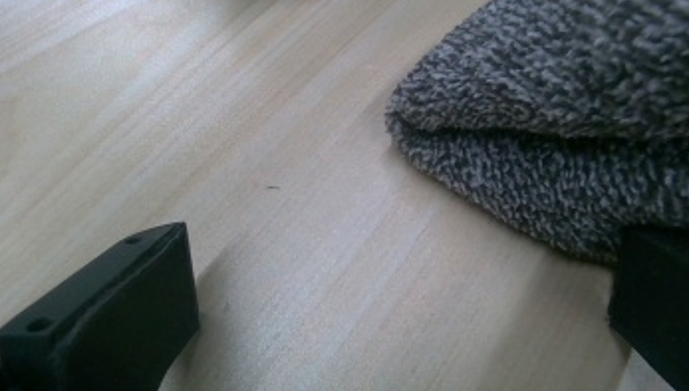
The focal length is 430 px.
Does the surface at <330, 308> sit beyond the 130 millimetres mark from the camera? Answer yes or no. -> No
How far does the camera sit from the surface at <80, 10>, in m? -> Estimated at 0.148 metres.
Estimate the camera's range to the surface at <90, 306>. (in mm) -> I'd say 62 millimetres.
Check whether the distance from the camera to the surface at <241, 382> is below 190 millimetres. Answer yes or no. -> Yes
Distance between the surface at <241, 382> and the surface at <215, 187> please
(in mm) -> About 49 millimetres apart.
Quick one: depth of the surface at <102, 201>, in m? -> I'd estimate 0.113 metres.
